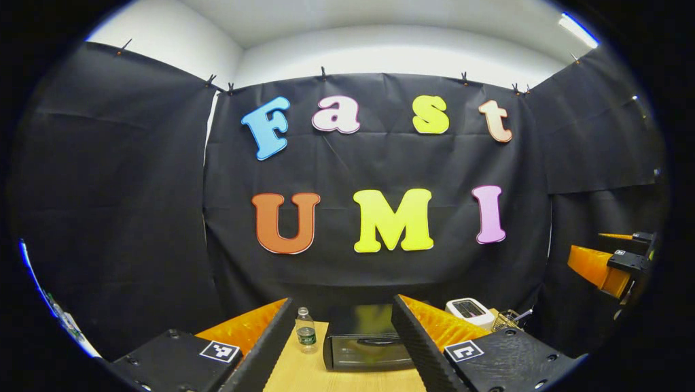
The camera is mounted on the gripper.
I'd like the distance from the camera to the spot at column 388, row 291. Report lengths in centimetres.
About 79.7 cm from the camera.
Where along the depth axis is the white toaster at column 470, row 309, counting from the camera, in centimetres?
Roughly 51.6 cm from the viewpoint.
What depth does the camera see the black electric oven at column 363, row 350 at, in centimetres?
Somewhere near 40.5 cm.
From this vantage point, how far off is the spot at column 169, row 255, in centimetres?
Approximately 62.1 cm.
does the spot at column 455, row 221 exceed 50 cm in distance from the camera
yep
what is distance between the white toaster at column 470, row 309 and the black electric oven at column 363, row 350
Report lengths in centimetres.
I get 37.1 cm.
